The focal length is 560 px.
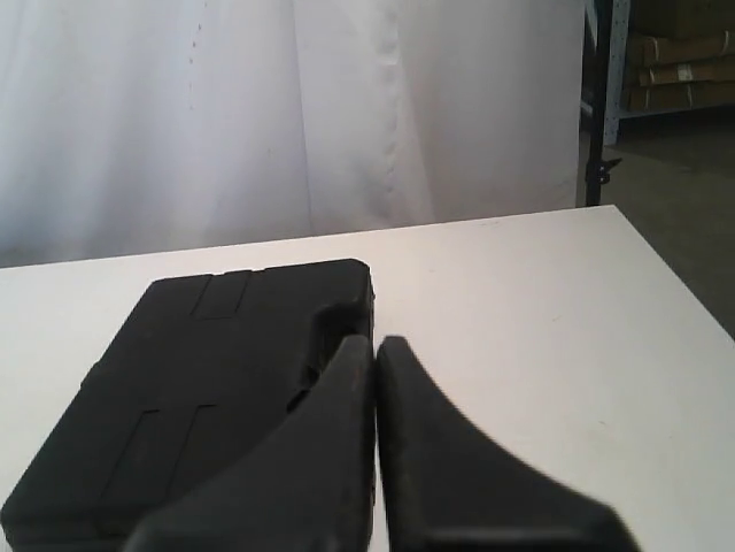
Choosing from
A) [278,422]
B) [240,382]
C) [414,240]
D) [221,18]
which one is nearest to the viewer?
[278,422]

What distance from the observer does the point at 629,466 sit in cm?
37.5

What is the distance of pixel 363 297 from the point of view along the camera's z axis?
0.495 m

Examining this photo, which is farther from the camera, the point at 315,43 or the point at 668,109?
the point at 668,109

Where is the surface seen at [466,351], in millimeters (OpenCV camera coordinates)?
(88, 86, 495)

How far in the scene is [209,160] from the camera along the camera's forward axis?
82.2 cm

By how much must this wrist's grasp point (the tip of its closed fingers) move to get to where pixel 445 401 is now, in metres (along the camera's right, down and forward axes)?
(0.011, -0.011, -0.033)

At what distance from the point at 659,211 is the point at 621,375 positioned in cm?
217.4

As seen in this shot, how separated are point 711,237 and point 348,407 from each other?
94.76 inches

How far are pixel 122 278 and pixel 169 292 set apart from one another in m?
0.197

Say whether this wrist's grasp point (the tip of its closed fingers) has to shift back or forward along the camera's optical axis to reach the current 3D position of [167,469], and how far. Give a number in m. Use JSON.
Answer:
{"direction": "forward", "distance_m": 0.219}

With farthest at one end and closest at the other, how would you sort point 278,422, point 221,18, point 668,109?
1. point 668,109
2. point 221,18
3. point 278,422

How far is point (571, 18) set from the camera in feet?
2.651

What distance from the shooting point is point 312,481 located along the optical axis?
0.064 meters

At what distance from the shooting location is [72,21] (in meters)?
0.742

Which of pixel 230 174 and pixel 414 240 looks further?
pixel 230 174

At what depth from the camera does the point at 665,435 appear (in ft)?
1.290

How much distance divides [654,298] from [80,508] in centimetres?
48.9

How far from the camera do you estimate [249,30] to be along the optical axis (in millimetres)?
754

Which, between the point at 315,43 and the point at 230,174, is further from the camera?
the point at 230,174

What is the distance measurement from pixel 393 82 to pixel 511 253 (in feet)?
1.002

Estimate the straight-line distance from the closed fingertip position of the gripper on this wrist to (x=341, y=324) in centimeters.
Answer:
36.4

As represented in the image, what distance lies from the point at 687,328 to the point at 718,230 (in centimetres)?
198.9

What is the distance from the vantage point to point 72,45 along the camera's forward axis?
75.5cm

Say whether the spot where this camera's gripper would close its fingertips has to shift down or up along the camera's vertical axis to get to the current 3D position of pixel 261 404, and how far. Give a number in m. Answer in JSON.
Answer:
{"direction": "down", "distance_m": 0.067}

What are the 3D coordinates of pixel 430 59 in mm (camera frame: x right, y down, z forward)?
(89, -268, 788)

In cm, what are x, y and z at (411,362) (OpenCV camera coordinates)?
(0.8, 2.0, 10.3)
